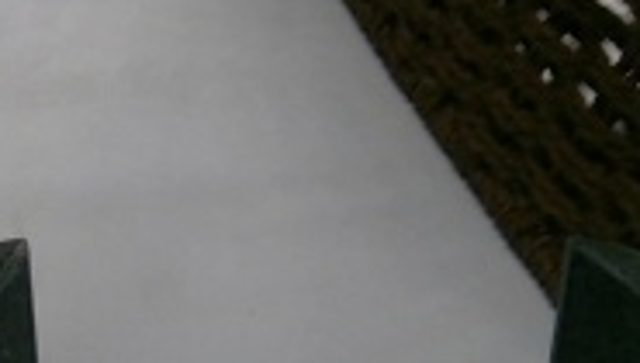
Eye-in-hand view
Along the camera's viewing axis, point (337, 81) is 252 millimetres out.
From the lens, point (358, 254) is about 203 millimetres away.
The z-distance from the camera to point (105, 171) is 202 millimetres.
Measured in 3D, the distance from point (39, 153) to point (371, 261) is 95 millimetres.
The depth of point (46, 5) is 247 millimetres.
